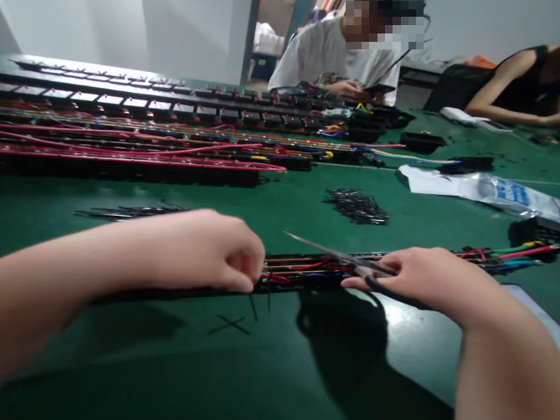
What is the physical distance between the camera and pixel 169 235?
0.464 feet

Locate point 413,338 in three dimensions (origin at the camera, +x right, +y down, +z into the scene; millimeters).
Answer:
(143, 185, 281)

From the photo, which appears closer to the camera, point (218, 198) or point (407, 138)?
point (218, 198)

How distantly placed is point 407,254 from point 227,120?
0.602 m

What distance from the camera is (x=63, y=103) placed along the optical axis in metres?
0.608

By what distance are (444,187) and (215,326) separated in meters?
0.600

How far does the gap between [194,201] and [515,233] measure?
1.834ft

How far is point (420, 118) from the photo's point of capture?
46.59 inches

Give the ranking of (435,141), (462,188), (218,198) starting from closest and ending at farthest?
(218,198), (462,188), (435,141)

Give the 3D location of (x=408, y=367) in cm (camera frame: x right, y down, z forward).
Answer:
(12.8, 20.9, 25.4)

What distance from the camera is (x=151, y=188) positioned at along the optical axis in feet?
1.420

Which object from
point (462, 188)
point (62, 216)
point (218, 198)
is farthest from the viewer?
point (462, 188)

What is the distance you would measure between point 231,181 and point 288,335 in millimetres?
339

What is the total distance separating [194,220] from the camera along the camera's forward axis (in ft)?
0.530

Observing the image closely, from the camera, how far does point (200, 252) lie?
152 millimetres

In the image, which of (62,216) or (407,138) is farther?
(407,138)

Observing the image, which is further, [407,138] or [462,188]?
[407,138]

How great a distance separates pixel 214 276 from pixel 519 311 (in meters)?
0.216

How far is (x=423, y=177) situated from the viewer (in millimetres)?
648

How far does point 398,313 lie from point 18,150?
2.000ft

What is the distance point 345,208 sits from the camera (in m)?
0.479

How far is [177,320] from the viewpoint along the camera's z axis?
0.244 metres

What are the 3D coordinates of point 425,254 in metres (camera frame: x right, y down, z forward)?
(0.134, 0.055, 0.256)
